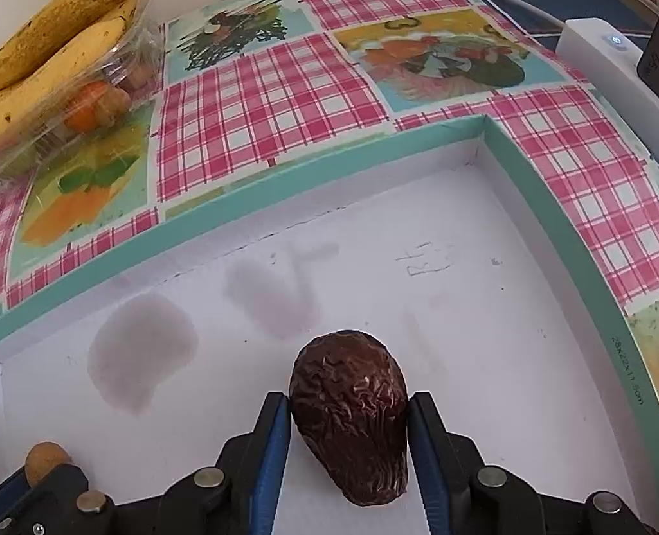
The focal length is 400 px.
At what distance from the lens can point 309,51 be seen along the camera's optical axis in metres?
0.234

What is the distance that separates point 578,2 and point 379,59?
0.776 feet

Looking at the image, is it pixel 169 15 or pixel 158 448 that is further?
pixel 169 15

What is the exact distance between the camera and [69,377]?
0.504ft

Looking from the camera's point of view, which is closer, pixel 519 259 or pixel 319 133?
pixel 519 259

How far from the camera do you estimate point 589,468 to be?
107 millimetres

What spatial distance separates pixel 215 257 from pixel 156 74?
0.185 metres

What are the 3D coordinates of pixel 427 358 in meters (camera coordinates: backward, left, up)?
(-0.136, -0.035, -0.032)

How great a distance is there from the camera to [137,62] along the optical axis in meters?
0.206

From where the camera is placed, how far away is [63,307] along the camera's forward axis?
15.6cm

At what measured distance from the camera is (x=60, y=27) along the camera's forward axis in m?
0.187

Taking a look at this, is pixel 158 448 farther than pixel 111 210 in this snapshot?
No

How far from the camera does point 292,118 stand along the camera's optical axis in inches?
7.61

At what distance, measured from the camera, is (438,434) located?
0.282 ft

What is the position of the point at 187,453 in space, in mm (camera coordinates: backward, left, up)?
(-133, 56, -70)

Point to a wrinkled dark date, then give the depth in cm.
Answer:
(352,413), 10.1 cm

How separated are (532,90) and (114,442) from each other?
269mm

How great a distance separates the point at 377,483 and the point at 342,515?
0.088ft
